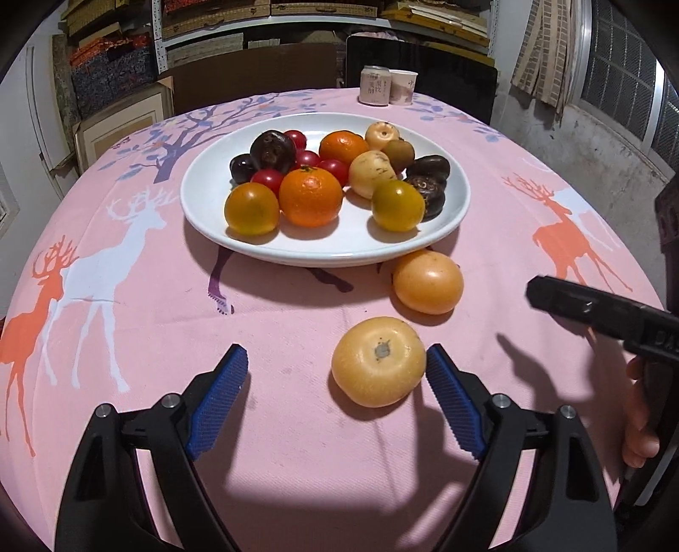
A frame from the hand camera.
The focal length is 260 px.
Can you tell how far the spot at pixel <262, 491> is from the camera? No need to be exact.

about 88 millimetres

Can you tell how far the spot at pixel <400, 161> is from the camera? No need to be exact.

about 202 millimetres

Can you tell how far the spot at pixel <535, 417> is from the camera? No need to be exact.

about 60 millimetres

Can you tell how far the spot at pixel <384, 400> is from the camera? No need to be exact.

about 102 millimetres

